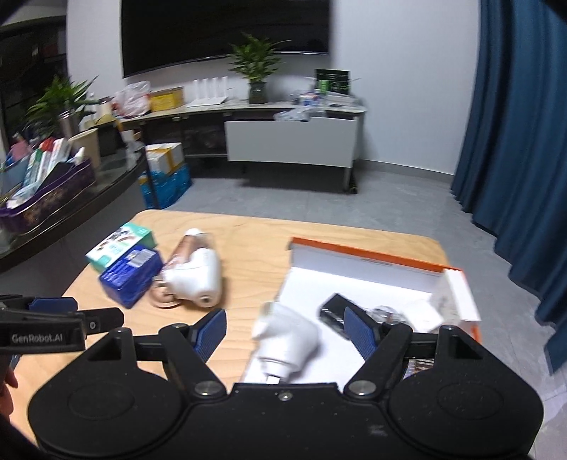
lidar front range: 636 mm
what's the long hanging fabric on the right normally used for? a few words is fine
covering a window or dividing a room
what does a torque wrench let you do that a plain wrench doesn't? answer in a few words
tighten bolts to a set torque
Which sits closer to the camera, the surface at <220, 358> or the wall-mounted screen at <226, 32>, in this frame?
The surface at <220, 358>.
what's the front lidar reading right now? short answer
636 mm
Estimate depth: the potted plant at <256, 69>.
113.7cm.
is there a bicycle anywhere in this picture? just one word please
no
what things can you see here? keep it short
small boxes, white plastic parts, a shallow white bin, tables, plants, a curtain, a wall screen
